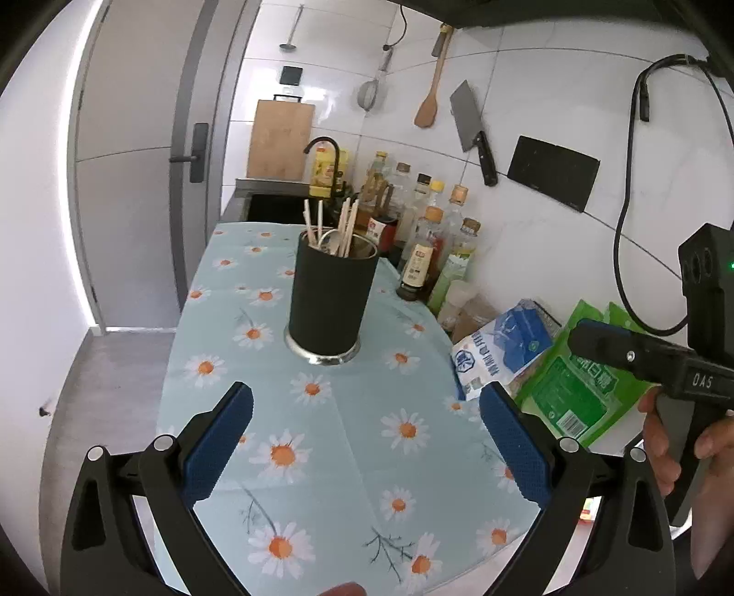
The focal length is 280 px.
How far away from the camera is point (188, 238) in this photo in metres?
1.177

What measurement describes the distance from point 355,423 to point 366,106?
1.150 meters

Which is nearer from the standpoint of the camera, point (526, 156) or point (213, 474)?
point (213, 474)

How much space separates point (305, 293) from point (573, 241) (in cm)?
39.5

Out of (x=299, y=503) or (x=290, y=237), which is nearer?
(x=299, y=503)

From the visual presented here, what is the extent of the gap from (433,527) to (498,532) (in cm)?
8.4

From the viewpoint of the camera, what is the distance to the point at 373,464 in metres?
0.284

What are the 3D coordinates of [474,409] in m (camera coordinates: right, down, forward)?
(0.157, 0.153, 0.383)

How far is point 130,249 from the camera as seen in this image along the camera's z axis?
3.492ft

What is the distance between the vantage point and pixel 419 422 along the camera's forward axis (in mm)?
349

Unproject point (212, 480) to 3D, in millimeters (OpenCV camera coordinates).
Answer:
(-50, 56, 68)

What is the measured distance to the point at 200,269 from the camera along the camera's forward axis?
51.8 centimetres

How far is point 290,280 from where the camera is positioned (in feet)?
1.848

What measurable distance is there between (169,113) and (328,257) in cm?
123.8

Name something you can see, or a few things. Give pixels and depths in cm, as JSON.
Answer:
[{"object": "black cylindrical utensil holder", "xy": [331, 303], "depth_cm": 35.2}, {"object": "black tap", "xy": [336, 162], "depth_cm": 105.4}, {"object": "cleaver", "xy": [470, 131], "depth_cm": 50.2}, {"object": "green bag", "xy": [578, 390], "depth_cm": 28.7}, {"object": "blue-white bag", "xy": [500, 353], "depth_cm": 40.6}, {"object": "daisy-print tablecloth", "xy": [340, 440], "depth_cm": 30.2}]

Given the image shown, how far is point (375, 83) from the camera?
2.920 feet

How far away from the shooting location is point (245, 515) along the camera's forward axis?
19.7cm

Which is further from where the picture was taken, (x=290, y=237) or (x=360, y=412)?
(x=290, y=237)
